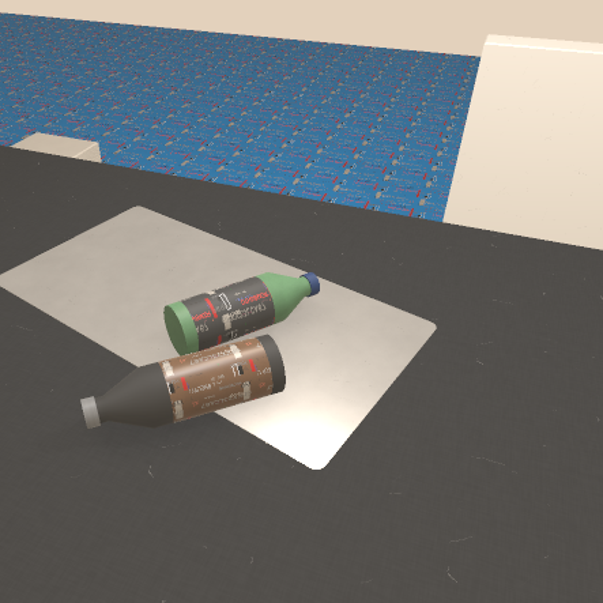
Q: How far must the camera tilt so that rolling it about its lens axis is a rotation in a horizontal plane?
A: about 54°
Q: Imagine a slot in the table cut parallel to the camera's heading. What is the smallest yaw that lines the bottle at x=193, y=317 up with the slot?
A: about 53°
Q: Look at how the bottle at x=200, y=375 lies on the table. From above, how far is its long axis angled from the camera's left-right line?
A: about 26°
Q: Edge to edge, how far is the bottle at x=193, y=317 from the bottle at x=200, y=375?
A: about 3 cm
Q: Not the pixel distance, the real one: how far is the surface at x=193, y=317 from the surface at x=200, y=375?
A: about 10 cm
